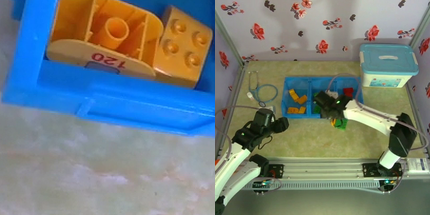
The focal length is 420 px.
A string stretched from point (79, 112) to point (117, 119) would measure 1.0 in.
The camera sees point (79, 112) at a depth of 8.5 in.
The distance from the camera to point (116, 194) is 9.7 in.
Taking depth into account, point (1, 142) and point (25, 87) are 2.2 in apart.
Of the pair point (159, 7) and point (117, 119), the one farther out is point (159, 7).
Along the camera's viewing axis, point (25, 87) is 7.4 in out.
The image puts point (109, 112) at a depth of 8.6 in.
